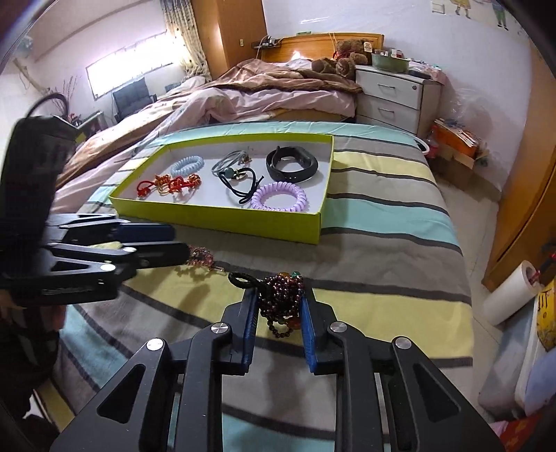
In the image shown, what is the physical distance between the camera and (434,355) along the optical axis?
0.097 m

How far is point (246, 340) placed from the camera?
2.89 inches

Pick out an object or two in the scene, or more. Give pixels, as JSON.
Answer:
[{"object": "dark bead bracelet", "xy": [283, 296]}]

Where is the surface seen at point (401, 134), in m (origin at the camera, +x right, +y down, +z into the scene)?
(0.221, -0.174, 0.301)

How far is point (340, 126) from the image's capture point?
326 millimetres

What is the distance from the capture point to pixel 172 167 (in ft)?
0.963

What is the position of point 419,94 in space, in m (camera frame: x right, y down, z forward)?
(0.677, -0.655, 0.679)

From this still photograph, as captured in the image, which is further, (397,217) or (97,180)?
(97,180)

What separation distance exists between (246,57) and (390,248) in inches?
100.02

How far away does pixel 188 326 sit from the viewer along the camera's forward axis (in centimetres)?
13.7

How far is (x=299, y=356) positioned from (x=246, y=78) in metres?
1.958

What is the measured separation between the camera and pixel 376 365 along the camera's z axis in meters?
0.061

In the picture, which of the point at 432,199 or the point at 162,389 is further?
the point at 432,199

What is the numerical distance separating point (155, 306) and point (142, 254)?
0.183ft

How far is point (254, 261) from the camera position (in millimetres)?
171

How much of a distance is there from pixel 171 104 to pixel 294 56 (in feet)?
4.120

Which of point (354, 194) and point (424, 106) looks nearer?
point (354, 194)

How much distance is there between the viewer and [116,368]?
109 millimetres
